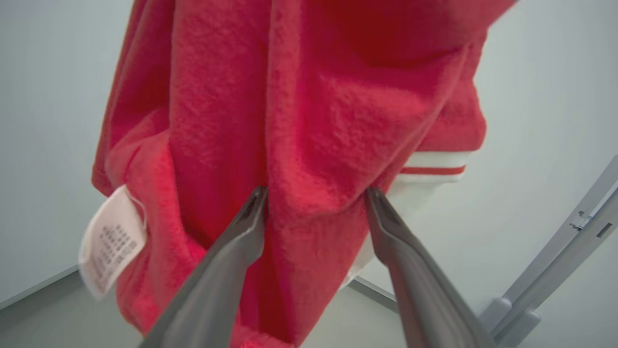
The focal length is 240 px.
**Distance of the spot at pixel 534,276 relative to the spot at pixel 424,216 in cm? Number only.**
25.6

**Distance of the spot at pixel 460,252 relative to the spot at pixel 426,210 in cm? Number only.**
12.5

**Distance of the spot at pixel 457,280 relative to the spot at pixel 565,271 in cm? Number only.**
20.6

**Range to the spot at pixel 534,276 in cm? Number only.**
48.7

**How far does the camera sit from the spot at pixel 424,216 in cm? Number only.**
56.5

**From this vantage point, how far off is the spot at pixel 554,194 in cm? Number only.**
44.0

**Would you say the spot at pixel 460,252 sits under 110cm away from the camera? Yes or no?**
Yes.

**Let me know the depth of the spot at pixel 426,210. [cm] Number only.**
55.9

